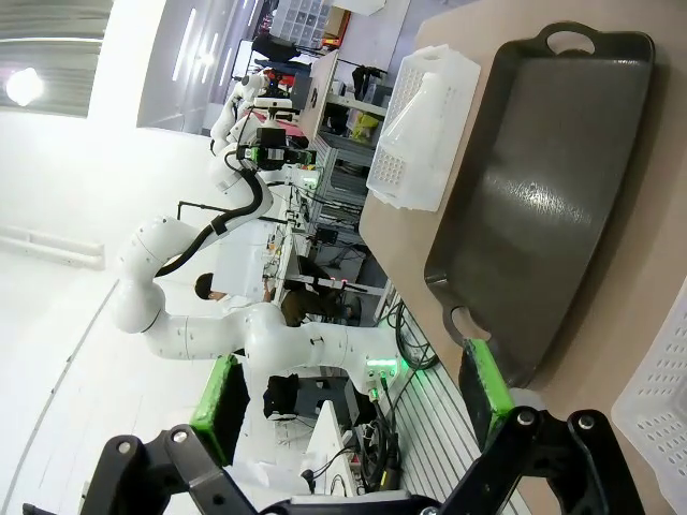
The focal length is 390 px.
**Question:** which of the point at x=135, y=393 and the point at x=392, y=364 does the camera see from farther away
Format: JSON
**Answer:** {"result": "point at x=135, y=393"}

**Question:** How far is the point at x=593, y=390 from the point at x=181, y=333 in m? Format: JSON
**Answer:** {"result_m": 0.819}

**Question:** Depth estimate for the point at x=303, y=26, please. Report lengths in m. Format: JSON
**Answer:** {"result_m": 5.815}

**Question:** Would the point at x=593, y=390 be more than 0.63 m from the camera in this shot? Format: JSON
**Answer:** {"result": false}

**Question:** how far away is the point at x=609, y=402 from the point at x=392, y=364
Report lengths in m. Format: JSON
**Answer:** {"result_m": 0.691}

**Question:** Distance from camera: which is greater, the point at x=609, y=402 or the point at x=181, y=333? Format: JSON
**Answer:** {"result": "point at x=181, y=333"}

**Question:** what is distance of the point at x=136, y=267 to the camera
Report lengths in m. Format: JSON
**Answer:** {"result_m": 0.749}

